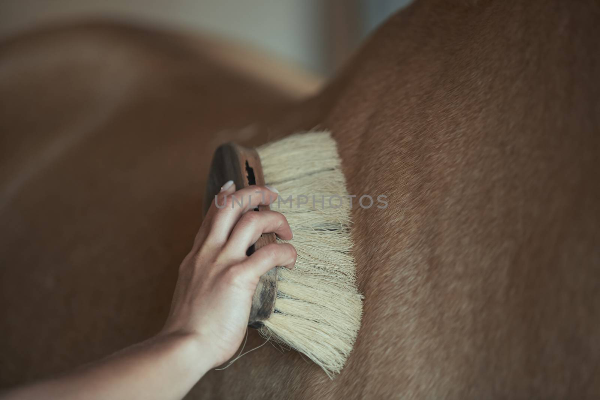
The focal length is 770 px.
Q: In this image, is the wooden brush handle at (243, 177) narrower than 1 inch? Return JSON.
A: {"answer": false}
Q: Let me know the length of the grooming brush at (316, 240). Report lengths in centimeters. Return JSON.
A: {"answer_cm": 21.2}
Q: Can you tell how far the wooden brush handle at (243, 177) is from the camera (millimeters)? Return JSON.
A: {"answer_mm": 704}
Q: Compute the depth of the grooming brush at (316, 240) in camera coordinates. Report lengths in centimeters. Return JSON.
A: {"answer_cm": 68.7}
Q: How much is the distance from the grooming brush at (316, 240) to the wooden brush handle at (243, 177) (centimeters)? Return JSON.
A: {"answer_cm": 8.8}
